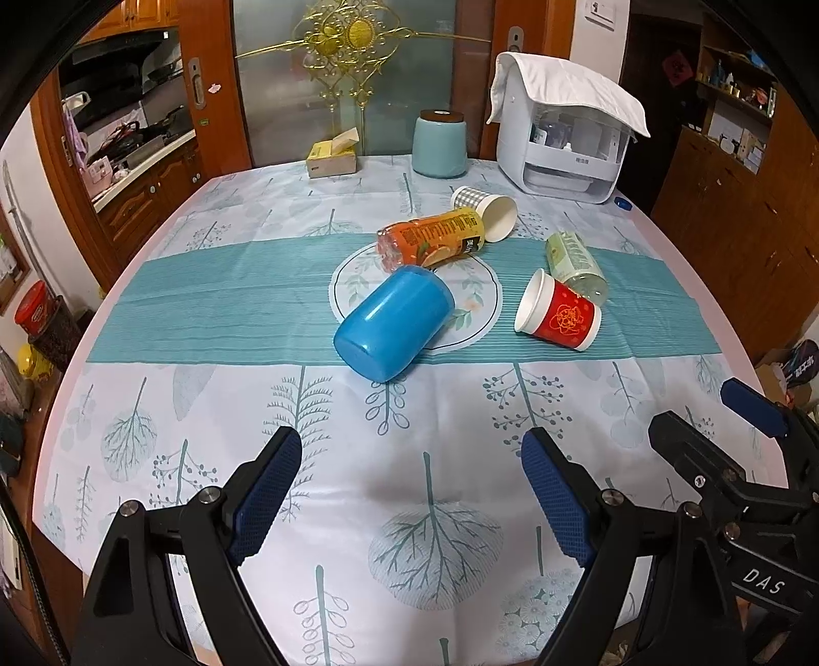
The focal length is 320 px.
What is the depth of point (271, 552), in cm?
18.5
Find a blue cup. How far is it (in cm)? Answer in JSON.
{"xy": [379, 338], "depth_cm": 24.9}
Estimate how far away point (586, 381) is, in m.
0.28
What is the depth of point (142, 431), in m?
0.23
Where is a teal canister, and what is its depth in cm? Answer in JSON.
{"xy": [439, 142], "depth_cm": 50.0}
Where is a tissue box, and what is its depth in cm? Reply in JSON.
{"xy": [331, 158], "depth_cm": 53.7}
